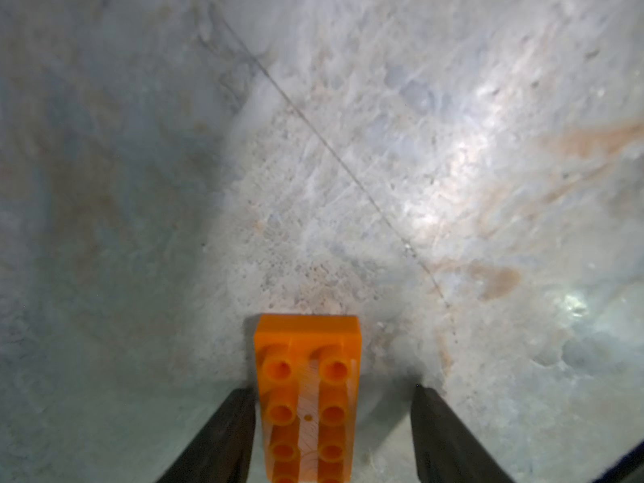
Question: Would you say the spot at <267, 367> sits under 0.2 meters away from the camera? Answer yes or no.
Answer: yes

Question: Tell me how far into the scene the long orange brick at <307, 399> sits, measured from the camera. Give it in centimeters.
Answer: 8.4 centimeters

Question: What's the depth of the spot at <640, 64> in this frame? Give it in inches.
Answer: 2.5 inches

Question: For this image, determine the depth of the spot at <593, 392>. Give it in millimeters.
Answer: 98 millimeters

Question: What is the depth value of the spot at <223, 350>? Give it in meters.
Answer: 0.093 meters

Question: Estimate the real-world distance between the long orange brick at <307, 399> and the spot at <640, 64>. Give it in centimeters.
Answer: 11.8 centimeters

